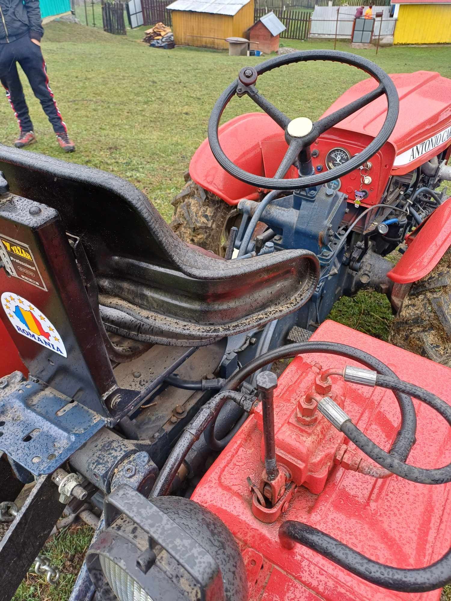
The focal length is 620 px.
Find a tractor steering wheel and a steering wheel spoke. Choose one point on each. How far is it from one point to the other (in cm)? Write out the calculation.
Tractor steering wheel: pixel (303, 125), depth ≈ 123.1 cm
Steering wheel spoke: pixel (347, 110), depth ≈ 123.8 cm
Gap in the image plane ≈ 9.4 cm
Depth gap = 123.8 − 123.1 = 0.7 cm
Total distance = √(gap in the image plane² + depth gap²) = √(9.4² + 0.7²) = 9.4 cm
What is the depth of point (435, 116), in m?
1.605
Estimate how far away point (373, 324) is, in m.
1.822
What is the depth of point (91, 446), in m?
0.951
